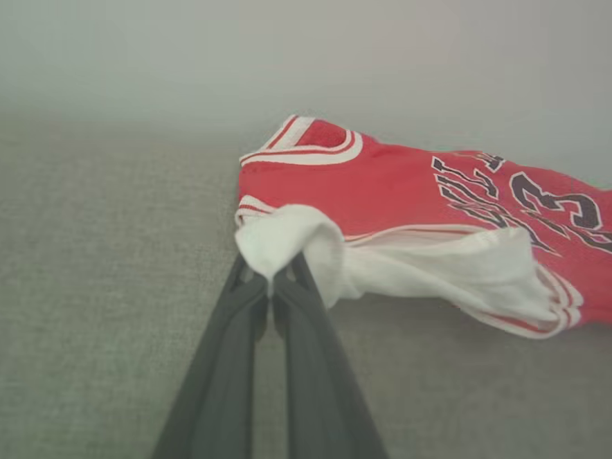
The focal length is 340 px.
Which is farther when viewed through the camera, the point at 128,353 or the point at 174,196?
the point at 174,196

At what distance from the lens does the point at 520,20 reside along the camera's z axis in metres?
0.341

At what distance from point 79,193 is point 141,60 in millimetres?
248

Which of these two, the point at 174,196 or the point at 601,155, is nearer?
the point at 174,196

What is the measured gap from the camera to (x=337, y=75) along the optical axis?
380 millimetres

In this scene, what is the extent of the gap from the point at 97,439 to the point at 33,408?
0.089 ft

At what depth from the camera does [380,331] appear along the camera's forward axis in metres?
0.179

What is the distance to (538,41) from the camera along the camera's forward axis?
0.357m

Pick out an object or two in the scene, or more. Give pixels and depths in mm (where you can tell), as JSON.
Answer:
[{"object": "bunched sleeve", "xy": [283, 241]}, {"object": "pale wall", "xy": [117, 39], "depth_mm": 342}]

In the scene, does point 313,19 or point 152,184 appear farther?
point 313,19

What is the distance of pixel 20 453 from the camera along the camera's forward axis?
109 mm

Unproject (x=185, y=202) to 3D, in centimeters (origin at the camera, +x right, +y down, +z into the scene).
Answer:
(-7.4, -1.7, 20.5)

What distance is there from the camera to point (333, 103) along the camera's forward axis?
40.4 centimetres

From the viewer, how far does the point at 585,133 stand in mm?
443

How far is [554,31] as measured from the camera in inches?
13.77

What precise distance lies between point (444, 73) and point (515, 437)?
0.353 metres

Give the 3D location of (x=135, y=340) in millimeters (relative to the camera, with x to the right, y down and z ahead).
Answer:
(-73, 48, 143)

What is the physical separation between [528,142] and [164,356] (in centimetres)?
49.5
